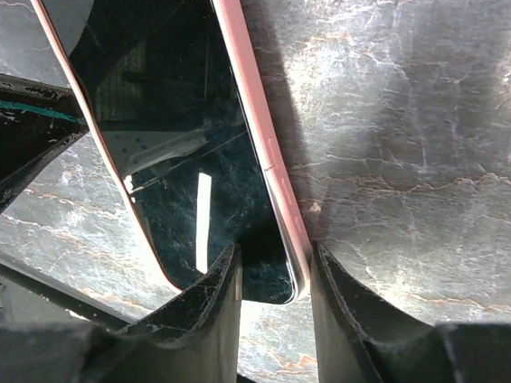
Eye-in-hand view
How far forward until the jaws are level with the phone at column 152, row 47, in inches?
1.7 inches.
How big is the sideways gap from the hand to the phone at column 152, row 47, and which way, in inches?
Left by 1.6 inches.
